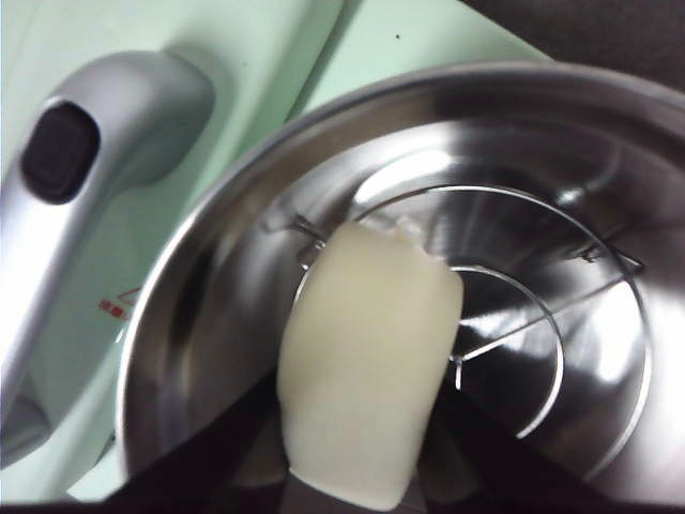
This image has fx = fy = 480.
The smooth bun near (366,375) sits 0.092 meters from the camera.
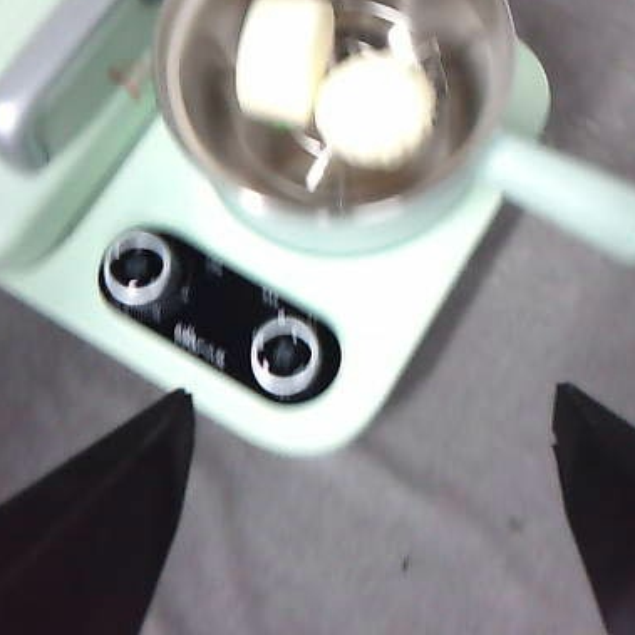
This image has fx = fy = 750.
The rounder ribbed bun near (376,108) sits 0.332 meters from the camera.
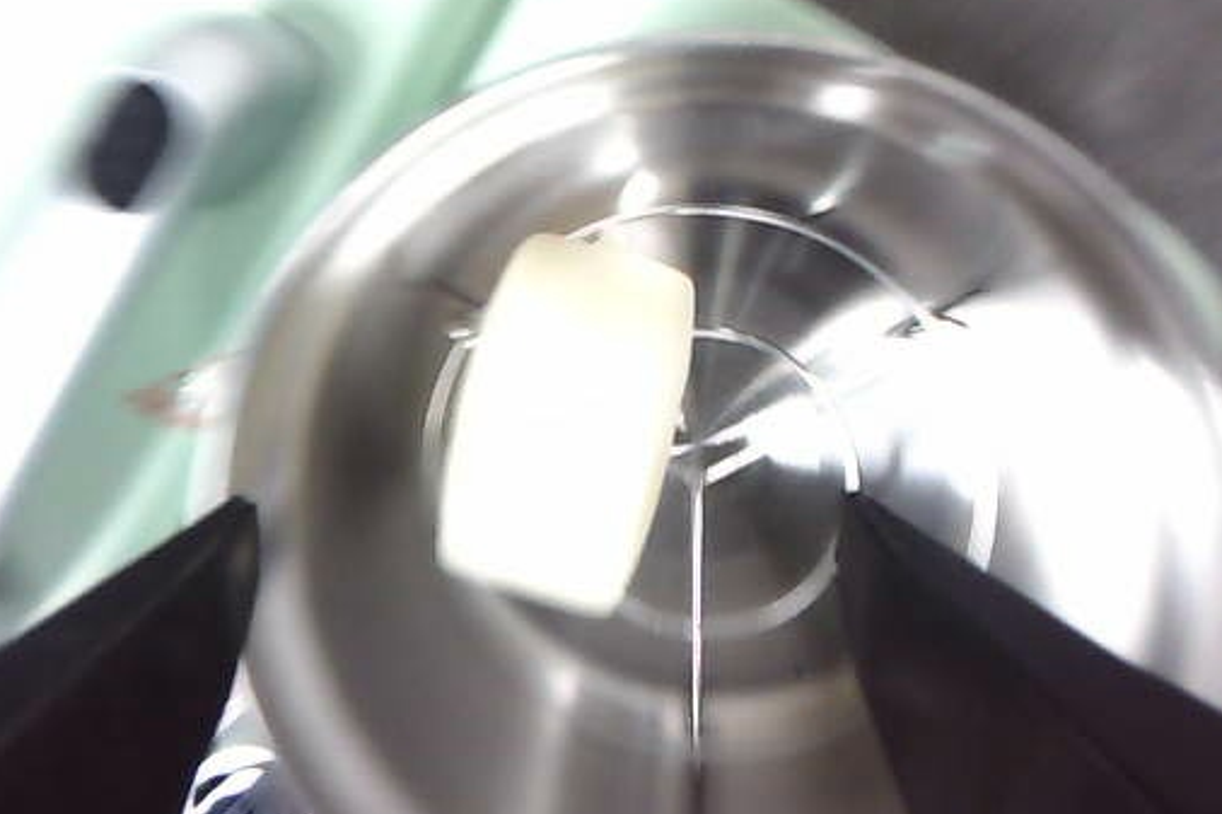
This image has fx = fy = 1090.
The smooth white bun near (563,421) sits 0.176 meters from the camera.
